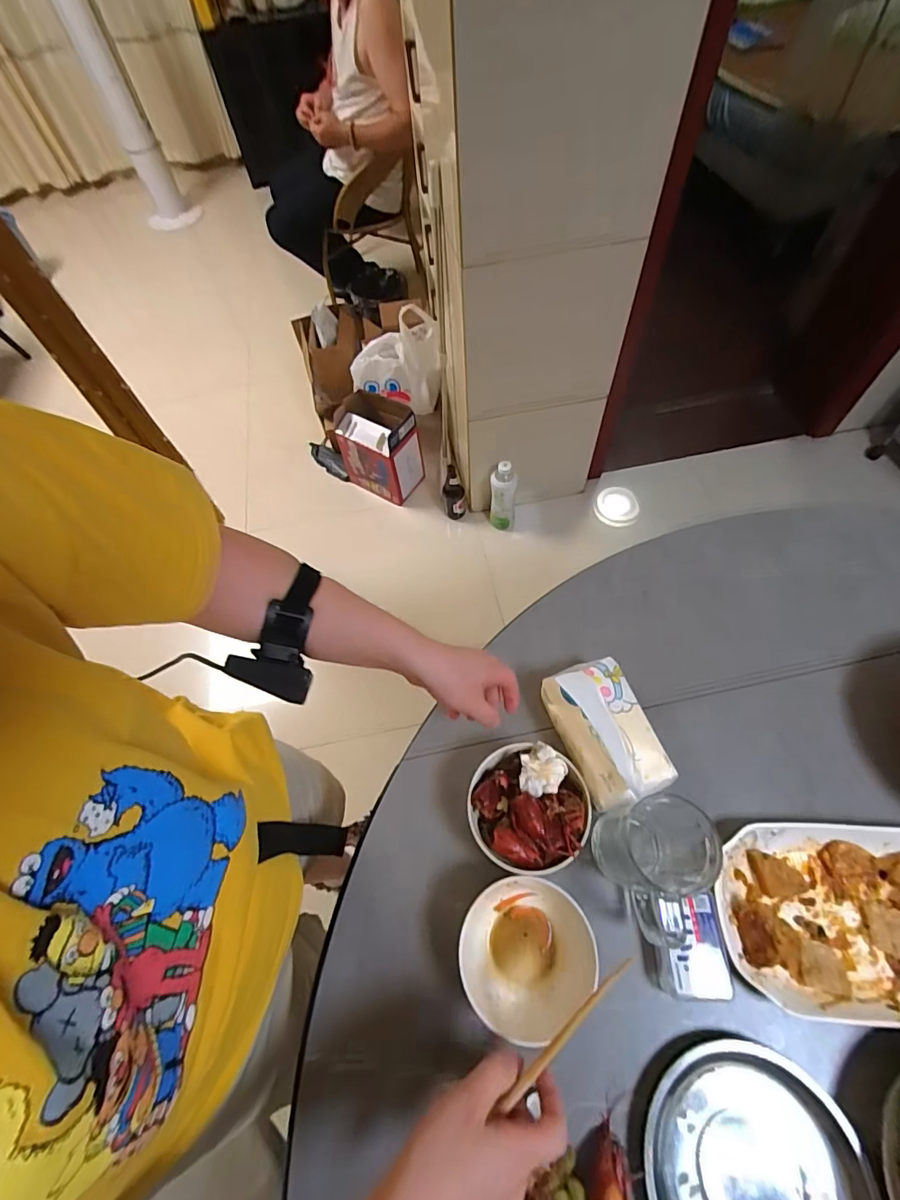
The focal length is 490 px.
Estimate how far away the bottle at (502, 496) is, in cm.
156.8
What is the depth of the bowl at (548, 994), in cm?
44.5
